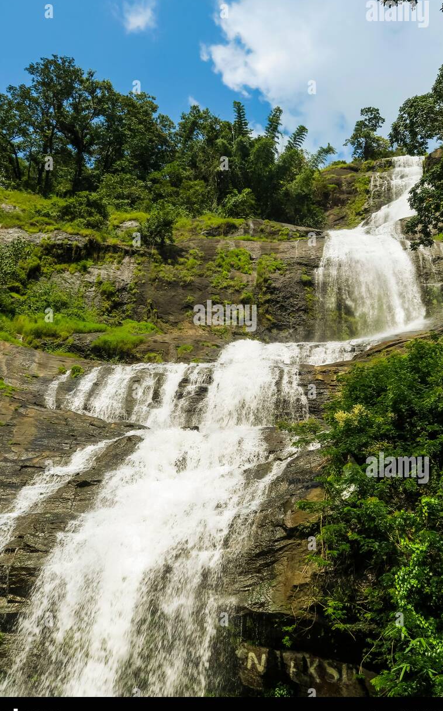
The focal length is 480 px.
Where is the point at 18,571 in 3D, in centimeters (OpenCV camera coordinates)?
(-387, 411, 930)

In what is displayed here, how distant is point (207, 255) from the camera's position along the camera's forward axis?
1216 inches

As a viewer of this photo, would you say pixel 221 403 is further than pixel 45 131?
No

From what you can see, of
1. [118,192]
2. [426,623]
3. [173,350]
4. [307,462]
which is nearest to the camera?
[426,623]

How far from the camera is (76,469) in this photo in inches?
498

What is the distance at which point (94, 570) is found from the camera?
9.32 m

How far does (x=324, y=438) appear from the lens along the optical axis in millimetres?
9155

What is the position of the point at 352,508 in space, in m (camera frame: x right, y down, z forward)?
(2.01, 2.33, 7.39)

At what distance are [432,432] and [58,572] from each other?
7.38m

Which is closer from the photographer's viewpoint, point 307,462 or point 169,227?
point 307,462

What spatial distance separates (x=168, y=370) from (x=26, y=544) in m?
9.80

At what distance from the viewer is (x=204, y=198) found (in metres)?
40.8

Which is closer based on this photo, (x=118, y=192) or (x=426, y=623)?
(x=426, y=623)

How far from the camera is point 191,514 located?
1043cm

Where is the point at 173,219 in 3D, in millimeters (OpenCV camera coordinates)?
(-3104, -8776, 30789)

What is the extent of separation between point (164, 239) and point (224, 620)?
1033 inches

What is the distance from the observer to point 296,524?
8.33 metres

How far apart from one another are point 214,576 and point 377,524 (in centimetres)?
312

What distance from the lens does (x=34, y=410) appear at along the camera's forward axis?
1540 cm

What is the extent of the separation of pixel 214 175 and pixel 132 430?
31925mm

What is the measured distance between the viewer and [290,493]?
9541mm

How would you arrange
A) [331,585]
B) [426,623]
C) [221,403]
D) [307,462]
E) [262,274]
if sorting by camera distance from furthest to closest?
[262,274]
[221,403]
[307,462]
[331,585]
[426,623]

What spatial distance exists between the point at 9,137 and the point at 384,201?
32.7 meters
